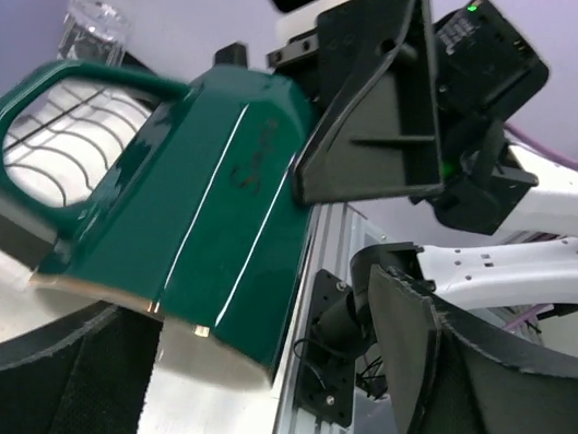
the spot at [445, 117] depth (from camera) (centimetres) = 27.7
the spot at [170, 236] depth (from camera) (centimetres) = 11.7
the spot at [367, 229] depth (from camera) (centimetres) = 74.0
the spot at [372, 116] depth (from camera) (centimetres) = 17.6
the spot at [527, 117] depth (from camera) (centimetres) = 61.0
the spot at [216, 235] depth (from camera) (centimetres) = 12.2
